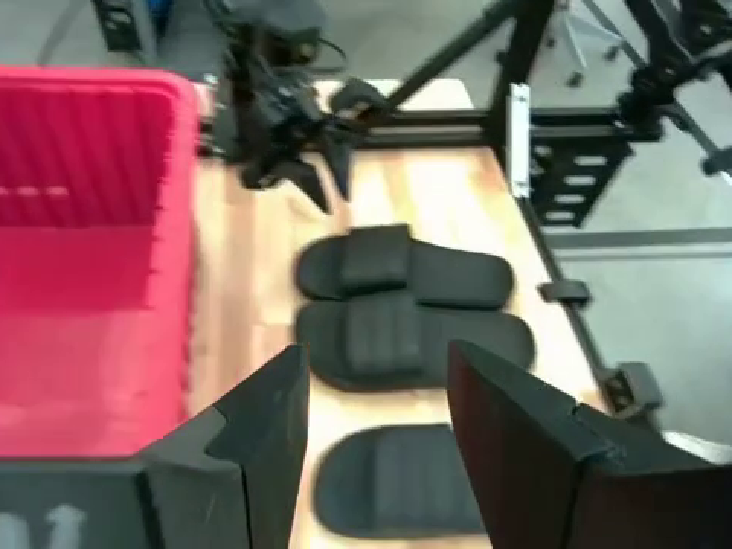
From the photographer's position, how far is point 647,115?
2.639ft

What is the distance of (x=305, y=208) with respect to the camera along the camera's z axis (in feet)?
2.22

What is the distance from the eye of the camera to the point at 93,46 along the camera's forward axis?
2.36m

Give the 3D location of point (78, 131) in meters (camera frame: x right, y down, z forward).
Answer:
(-0.303, -0.150, 0.501)

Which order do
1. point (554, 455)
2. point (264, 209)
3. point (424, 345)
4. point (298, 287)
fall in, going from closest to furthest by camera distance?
point (554, 455)
point (424, 345)
point (298, 287)
point (264, 209)

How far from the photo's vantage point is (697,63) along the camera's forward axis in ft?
2.34

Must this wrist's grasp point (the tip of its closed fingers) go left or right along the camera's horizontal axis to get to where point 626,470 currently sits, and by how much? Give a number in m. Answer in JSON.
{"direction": "right", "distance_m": 0.026}

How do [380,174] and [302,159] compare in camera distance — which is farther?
[380,174]

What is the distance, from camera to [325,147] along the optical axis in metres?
0.55

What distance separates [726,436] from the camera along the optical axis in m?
1.44

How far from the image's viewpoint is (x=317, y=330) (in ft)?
1.75

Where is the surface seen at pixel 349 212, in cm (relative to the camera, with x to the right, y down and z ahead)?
(-2.3, -8.5, 68.0)

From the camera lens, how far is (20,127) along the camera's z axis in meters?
0.49

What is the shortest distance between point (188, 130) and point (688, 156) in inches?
96.84

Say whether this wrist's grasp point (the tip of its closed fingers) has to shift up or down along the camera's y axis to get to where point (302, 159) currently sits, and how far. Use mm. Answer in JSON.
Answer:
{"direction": "up", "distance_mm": 156}

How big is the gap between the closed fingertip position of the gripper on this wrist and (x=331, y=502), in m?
0.36

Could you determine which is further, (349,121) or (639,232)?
(639,232)

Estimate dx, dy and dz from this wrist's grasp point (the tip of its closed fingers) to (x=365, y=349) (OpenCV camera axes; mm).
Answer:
(-5, 56, 388)

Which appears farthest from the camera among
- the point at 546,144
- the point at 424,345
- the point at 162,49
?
the point at 162,49

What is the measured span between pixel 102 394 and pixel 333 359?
233mm

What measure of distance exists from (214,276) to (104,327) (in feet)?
0.44

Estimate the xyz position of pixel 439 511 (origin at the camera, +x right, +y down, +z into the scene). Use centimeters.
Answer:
(5.9, 19.2, 40.1)

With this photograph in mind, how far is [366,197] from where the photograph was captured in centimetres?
70.3

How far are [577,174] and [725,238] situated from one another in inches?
59.01

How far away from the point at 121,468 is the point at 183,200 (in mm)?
395

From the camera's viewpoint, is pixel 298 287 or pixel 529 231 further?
pixel 529 231

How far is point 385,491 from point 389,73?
7.157ft
